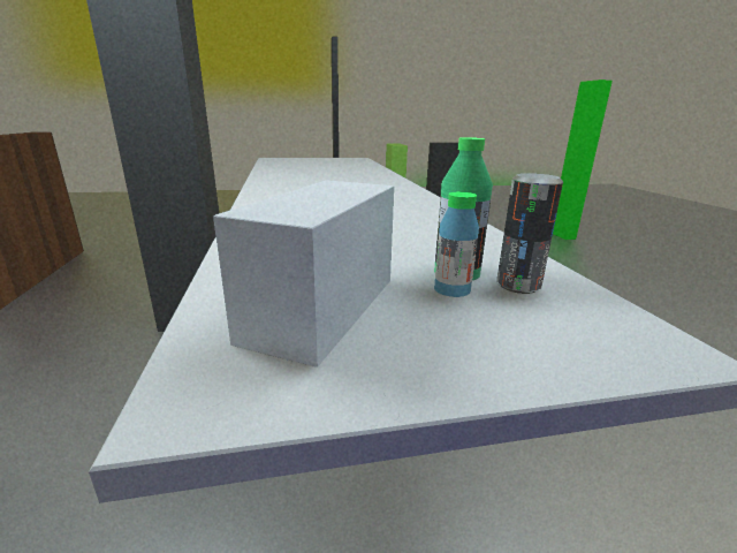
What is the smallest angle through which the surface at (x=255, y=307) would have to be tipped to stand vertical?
0 deg
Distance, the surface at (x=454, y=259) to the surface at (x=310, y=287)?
0.20m
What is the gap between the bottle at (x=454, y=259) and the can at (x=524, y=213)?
0.04m
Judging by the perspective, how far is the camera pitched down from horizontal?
23 deg
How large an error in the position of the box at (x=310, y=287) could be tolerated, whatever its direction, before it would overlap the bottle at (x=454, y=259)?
0.06m
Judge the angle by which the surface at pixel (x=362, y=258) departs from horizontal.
90 deg
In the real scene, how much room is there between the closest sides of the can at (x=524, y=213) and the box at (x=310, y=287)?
0.13m
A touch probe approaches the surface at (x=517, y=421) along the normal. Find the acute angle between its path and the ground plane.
0 deg
